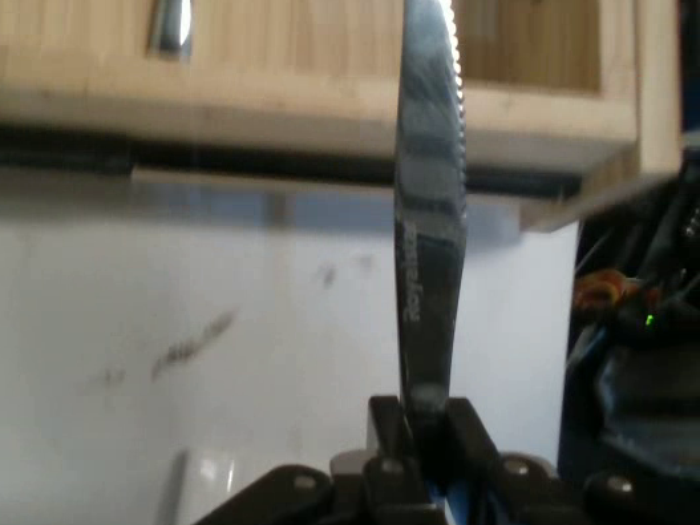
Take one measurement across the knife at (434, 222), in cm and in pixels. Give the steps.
Real size ~ 1.4 cm
Endpoints: (395, 222), (465, 222)
Size in the image = 465 - 395 = 70 px
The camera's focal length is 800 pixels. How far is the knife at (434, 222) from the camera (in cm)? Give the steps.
Depth = focal length * real size / size in the image = 800 * 1.4 / 70 = 16.0 cm
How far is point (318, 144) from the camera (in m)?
0.325
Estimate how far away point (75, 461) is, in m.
0.364
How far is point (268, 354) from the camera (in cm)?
38.4
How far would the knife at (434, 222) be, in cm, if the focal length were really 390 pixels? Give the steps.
Depth = focal length * real size / size in the image = 390 * 1.4 / 70 = 7.8 cm
